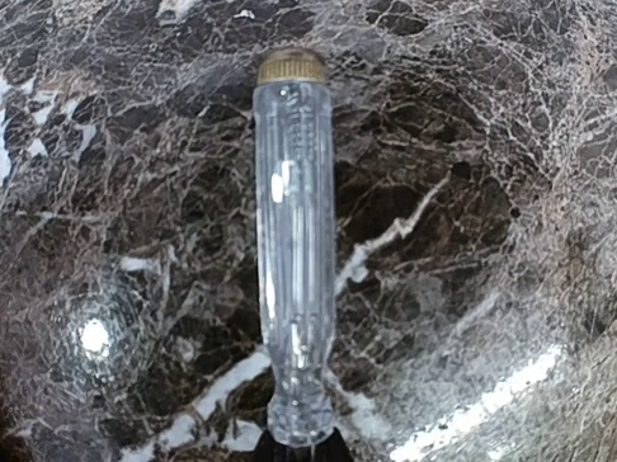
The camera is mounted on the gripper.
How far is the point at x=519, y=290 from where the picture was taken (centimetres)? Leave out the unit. 11.5
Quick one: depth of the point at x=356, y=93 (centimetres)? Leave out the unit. 12.1
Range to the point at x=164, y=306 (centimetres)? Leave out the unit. 10.8
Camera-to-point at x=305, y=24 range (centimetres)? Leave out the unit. 12.3
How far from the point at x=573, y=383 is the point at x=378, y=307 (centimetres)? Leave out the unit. 6.9
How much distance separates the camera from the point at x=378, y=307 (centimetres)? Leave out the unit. 11.2
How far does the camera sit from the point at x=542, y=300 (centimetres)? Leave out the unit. 11.5
